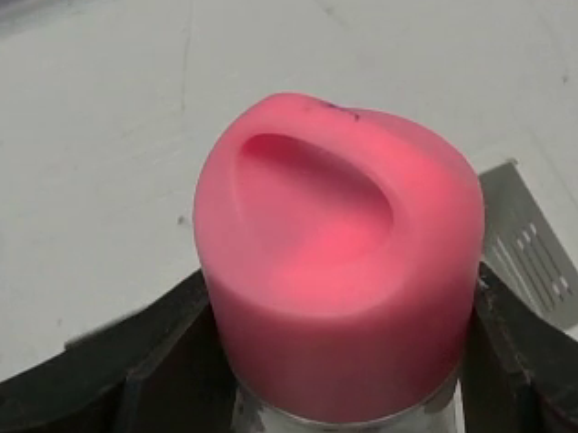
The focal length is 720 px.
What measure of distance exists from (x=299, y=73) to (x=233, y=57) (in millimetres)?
45

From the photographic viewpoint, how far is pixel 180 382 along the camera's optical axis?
0.10 metres

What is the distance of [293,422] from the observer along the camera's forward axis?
0.394ft

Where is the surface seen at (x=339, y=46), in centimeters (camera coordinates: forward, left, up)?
(47.5, -3.4, 11.3)

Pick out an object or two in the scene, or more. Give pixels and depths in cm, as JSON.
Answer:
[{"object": "pink cylinder tube", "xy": [339, 280], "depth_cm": 10.2}, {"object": "white box", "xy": [536, 253], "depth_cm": 30.6}]

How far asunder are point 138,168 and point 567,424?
41.3 cm

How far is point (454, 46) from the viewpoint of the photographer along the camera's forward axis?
46.9 centimetres

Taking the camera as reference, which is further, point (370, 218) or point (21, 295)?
point (21, 295)

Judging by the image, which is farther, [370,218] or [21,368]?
[21,368]

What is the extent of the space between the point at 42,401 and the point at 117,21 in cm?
44.6

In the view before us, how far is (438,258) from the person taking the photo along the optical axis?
0.10 metres

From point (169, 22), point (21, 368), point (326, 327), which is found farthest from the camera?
point (169, 22)

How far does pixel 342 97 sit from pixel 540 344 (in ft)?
1.25

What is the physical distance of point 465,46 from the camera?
1.539ft

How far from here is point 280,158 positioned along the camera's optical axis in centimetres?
11.2

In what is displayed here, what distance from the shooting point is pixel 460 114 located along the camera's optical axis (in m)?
0.45

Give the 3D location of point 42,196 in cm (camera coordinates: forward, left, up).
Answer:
(45.4, 14.7, 1.3)

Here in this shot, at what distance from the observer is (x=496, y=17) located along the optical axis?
1.559 feet
